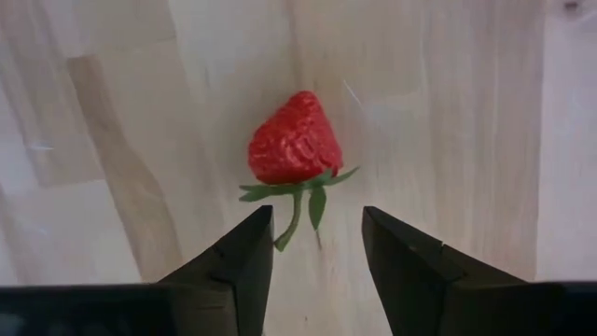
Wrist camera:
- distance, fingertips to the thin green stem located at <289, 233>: 3.3 cm.
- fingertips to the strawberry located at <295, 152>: 2.6 cm.
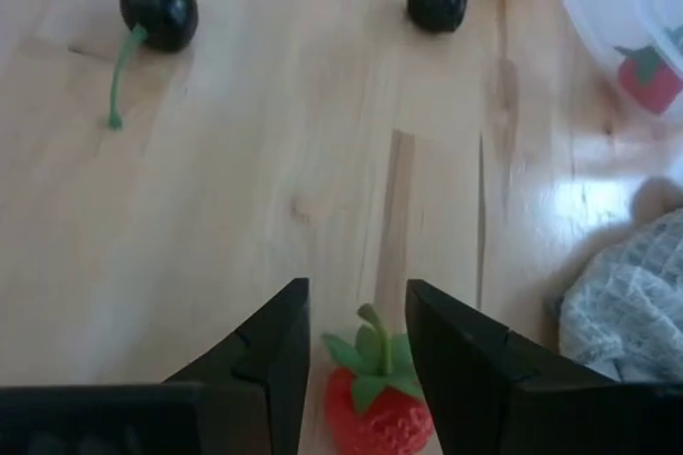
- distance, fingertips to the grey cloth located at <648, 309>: 11.9 cm.
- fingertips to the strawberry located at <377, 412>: 3.2 cm.
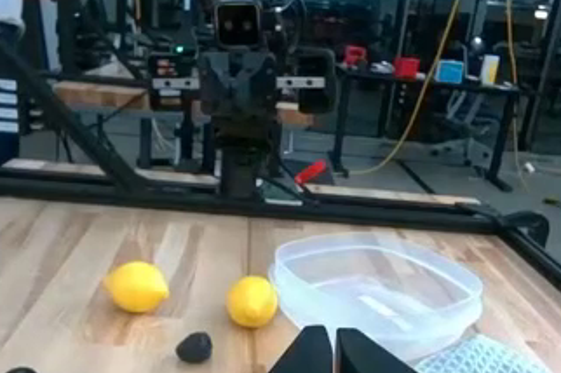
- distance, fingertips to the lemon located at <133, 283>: 39.0 cm.
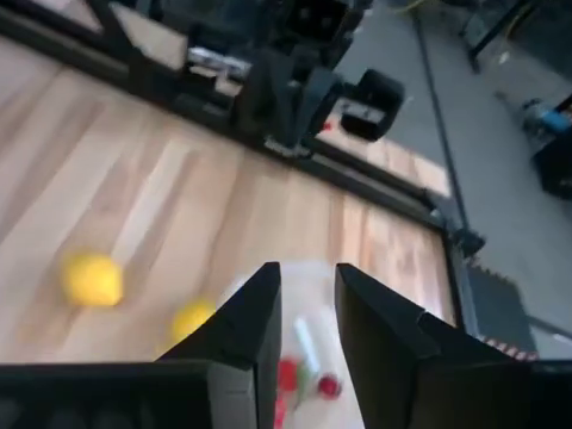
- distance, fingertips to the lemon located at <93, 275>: 27.7 cm.
